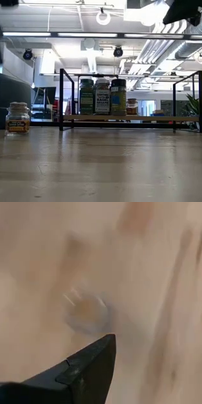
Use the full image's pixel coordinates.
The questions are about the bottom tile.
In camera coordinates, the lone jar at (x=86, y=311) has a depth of 24.6 cm.
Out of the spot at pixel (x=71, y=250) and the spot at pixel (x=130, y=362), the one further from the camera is the spot at pixel (x=71, y=250).
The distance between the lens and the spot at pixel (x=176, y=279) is 23.5 cm.
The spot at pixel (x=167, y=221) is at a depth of 25.0 cm.
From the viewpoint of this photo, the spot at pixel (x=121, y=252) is 25.2 cm away.
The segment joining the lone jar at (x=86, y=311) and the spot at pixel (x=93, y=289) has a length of 2.6 cm.
